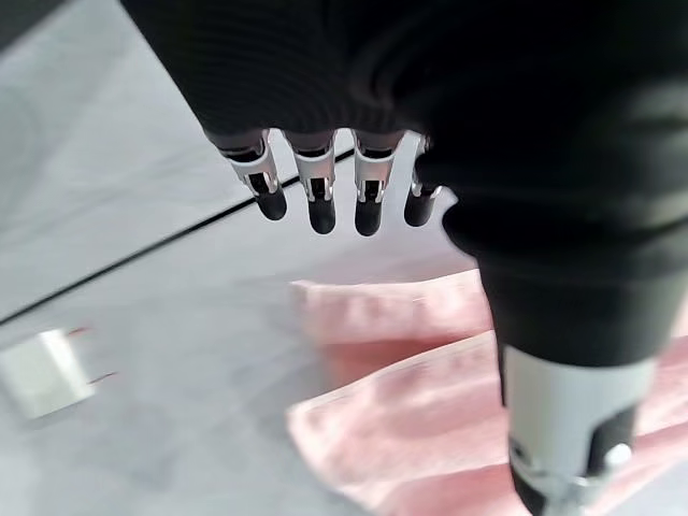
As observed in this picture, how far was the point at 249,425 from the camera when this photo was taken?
0.330 m

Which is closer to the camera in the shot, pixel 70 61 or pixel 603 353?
pixel 603 353

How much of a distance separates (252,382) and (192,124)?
23.7 centimetres

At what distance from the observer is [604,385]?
69 mm

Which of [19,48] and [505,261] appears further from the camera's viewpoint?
[19,48]

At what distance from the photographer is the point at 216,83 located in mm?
70

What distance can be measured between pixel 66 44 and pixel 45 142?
0.086 metres

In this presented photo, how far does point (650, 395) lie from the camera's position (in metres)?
0.239

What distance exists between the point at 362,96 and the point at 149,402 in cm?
36.2

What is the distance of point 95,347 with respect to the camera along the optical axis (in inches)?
12.51

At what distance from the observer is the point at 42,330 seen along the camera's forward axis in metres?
0.323

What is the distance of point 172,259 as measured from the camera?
0.986ft

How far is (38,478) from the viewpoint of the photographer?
346 millimetres

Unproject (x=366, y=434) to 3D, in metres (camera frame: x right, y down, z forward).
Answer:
(0.009, 0.116, 0.252)

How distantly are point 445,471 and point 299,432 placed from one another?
115mm

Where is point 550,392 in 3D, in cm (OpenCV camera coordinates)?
(4.3, 2.5, 7.5)

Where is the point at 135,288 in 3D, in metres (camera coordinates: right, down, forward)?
(-0.198, 0.008, 0.306)

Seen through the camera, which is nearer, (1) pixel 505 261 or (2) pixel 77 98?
(1) pixel 505 261

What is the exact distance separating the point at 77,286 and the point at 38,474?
208mm

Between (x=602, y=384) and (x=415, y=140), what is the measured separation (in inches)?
9.75

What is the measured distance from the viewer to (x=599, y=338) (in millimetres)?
64
